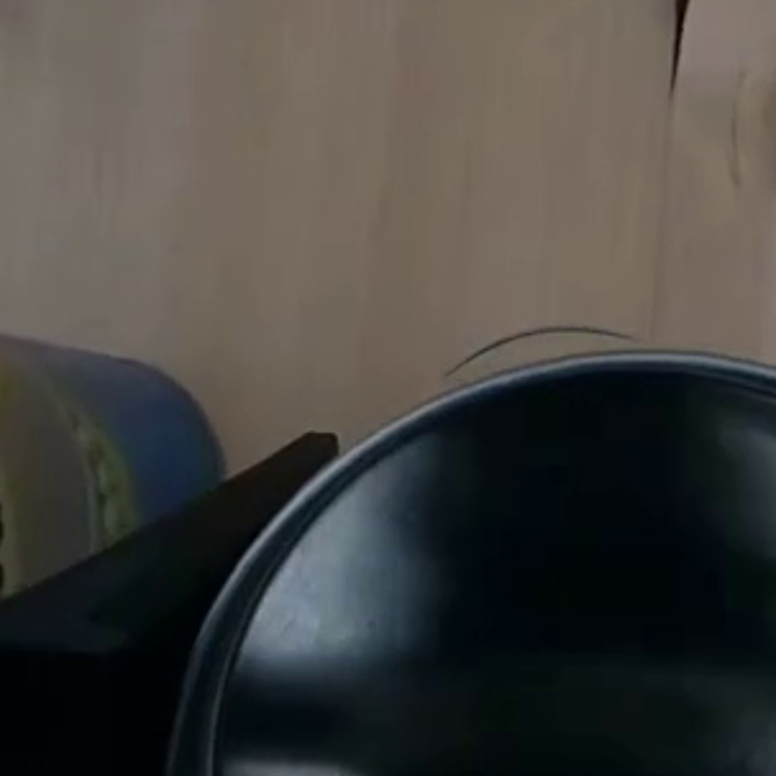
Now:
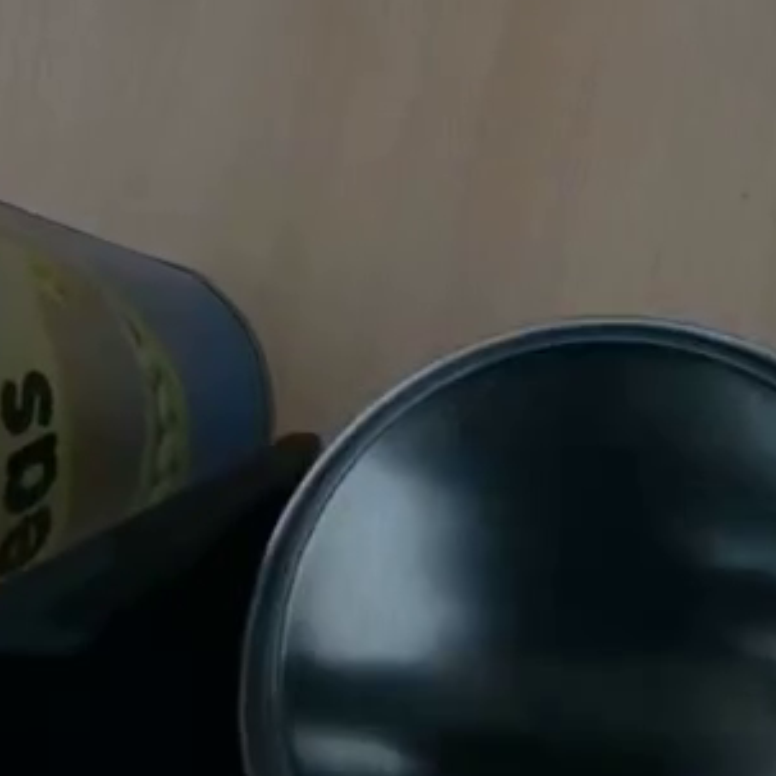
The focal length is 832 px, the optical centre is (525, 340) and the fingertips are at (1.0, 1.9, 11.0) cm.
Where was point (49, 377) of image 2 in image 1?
out of view
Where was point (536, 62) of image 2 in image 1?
[424, 147]
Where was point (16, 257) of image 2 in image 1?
out of view
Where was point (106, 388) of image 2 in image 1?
[46, 465]
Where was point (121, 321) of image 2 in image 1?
[60, 409]
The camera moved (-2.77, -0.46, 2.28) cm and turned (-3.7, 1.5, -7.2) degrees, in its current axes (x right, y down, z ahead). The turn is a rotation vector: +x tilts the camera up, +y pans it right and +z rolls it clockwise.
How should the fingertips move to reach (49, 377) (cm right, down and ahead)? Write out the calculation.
Match in image 1: out of view, so can't triangulate
Estimated depth ≈ 9.9 cm
Right of the camera = (x − centre x) × depth / focal length = (49 − 525) × 9.9 / 832 = -5.7 cm
Down from the camera = (y − centre y) × depth / focal length = (377 − 340) × 9.9 / 832 = 0.4 cm
Offset = (right, down, depth) − fingertips = (-5.7, 0.4, 9.9) − (1.0, 1.9, 11.0) = (-6.7, -1.5, -1.1) cm
If I closed now, would that point be between the fingertips? no
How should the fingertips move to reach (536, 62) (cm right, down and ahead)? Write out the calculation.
Match in image 1: (424, 147)
Lens distortion: small
With the camera's turn undone = (424, 147) rotated by (3.7, -1.5, 7.2) degrees = (429, 76)
Disparity in x = 429 − 536 = -107 px
Pixels from centre = 429 − 525 = -96 px
Depth = (focal length × move right − pixels from centre × move ahead) / disparity = (832 × (-2.77) − (-96) × 2.28) / (-107) = (-2304.64 − (-218.88)) / (-107) = -2085.76 / (-107) = 19.5 cm
Right of the camera = (x − centre x) × depth / focal length = (536 − 525) × 19.5 / 832 = 0.3 cm
Down from the camera = (y − centre y) × depth / focal length = (62 − 340) × 19.5 / 832 = -6.5 cm
Offset = (right, down, depth) − fingertips = (0.3, -6.5, 19.5) − (1.0, 1.9, 11.0) = (-0.7, -8.4, 8.5) cm
If I closed now, would that point be between the fingertips? no
